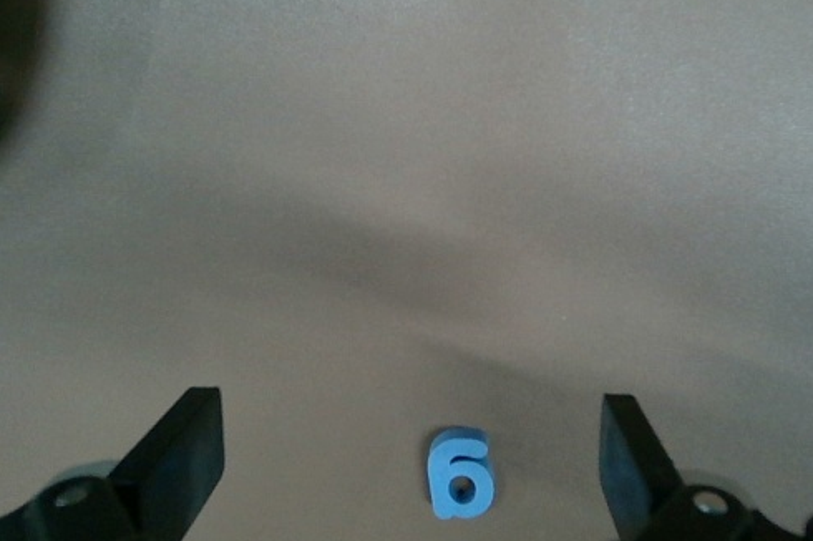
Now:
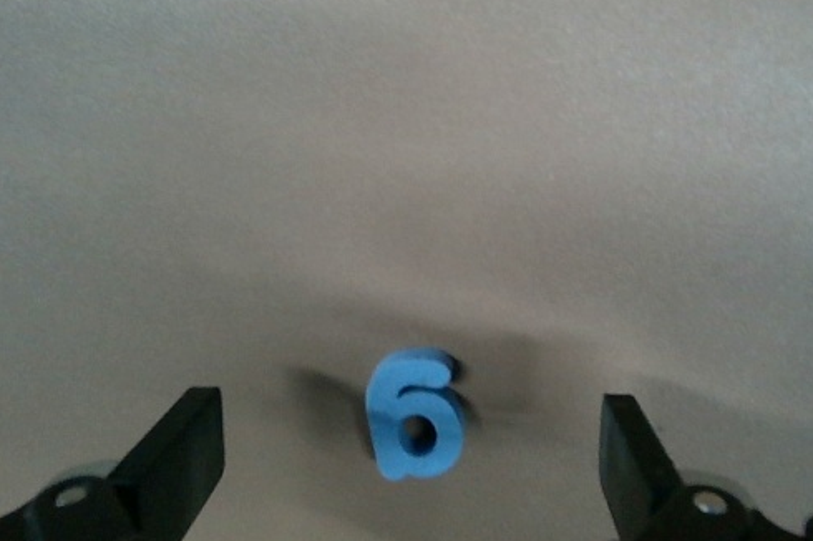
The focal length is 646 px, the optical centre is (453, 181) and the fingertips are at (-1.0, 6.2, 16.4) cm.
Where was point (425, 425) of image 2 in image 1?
[467, 482]
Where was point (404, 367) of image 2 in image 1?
[454, 444]
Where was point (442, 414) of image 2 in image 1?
[480, 473]
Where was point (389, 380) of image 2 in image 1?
[444, 452]
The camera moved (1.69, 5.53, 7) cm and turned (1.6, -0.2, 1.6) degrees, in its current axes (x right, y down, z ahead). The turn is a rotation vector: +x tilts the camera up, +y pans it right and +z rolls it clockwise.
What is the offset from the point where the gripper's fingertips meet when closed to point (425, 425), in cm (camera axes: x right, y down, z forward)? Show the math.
Match in image 1: (467, 482)
Lens distortion: small
Corrected for the turn = (467, 482) rotated by (-1.6, 0.2, -1.6) degrees = (478, 504)
Parallax in y = 504 − 425 = 79 px
Pixels from centre = 504 − 181 = 323 px
Depth = (focal length × move down − pixels from centre × move ahead) / parallax = (646 × 5.53 − 323 × 7) / 79 = (3572.38 − 2261) / 79 = 1311.38 / 79 = 16.6 cm
Right of the camera = (x − centre x) × depth / focal length = (425 − 453) × 16.6 / 646 = -0.7 cm
Down from the camera = (y − centre y) × depth / focal length = (425 − 181) × 16.6 / 646 = 6.3 cm
Offset = (right, down, depth) − fingertips = (-0.7, 6.3, 16.6) − (-1.0, 6.2, 16.4) = (0.3, 0.1, 0.2) cm
Between the fingers? yes
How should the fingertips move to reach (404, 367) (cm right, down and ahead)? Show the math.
Match in image 1: (454, 444)
Lens distortion: small
Corrected for the turn = (454, 444) rotated by (-1.6, 0.2, -1.6) degrees = (464, 465)
Parallax in y = 465 − 367 = 98 px
Pixels from centre = 465 − 181 = 284 px
Depth = (focal length × move down − pixels from centre × move ahead) / parallax = (646 × 5.53 − 284 × 7) / 98 = (3572.38 − 1988) / 98 = 1584.38 / 98 = 16.2 cm
Right of the camera = (x − centre x) × depth / focal length = (404 − 453) × 16.2 / 646 = -1.2 cm
Down from the camera = (y − centre y) × depth / focal length = (367 − 181) × 16.2 / 646 = 4.7 cm
Offset = (right, down, depth) − fingertips = (-1.2, 4.7, 16.2) − (-1.0, 6.2, 16.4) = (-0.2, -1.5, -0.2) cm
Between the fingers? maybe
